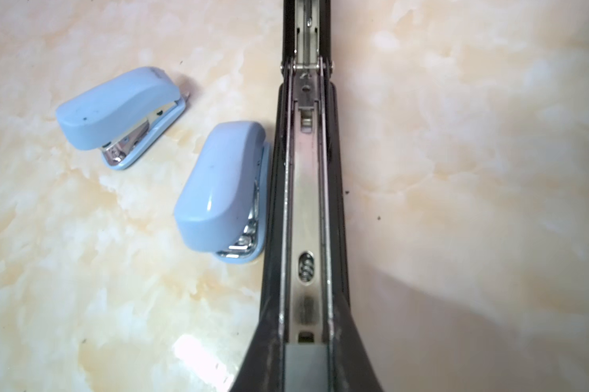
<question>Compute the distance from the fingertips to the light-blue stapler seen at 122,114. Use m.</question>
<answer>Around 0.130 metres to the light-blue stapler seen at 122,114.</answer>
